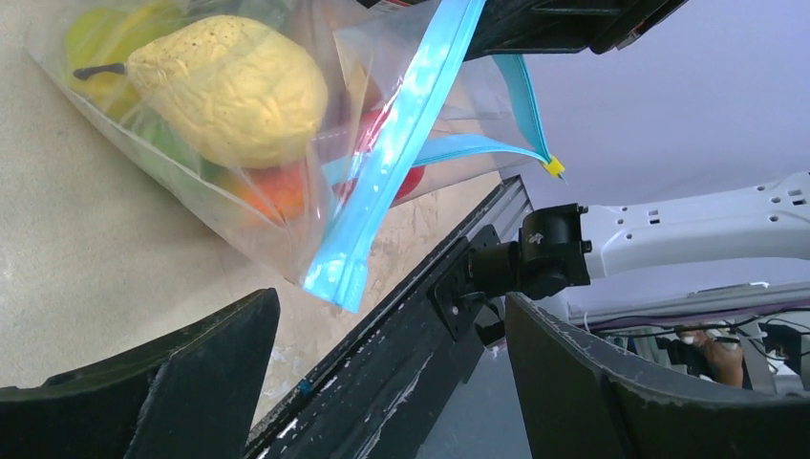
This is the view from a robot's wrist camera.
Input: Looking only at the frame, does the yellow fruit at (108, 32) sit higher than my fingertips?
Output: Yep.
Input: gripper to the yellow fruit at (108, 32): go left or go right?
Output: I'm going with left.
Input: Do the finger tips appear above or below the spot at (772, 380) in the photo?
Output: In the photo, the finger tips are above the spot at (772, 380).
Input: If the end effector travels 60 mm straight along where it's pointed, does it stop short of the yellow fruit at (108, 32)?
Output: yep
